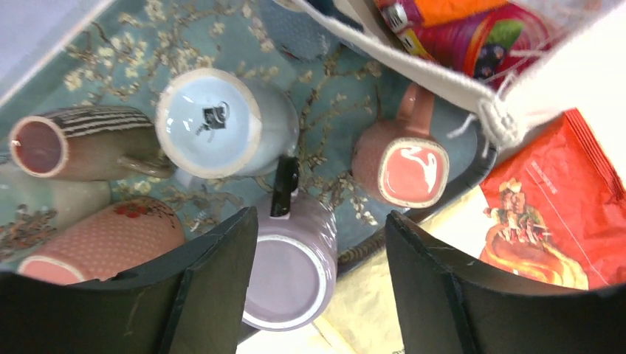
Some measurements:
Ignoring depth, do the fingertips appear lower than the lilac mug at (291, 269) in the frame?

no

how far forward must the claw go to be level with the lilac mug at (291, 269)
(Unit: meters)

0.010 meters

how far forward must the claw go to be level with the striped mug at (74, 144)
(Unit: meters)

0.074 meters

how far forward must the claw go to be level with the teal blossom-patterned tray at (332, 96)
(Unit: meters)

0.151 meters

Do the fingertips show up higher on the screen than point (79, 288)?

yes

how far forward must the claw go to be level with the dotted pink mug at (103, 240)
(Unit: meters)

0.032 meters

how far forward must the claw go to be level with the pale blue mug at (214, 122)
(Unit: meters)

0.072 meters

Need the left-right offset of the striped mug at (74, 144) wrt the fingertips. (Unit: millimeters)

left 166 millimeters

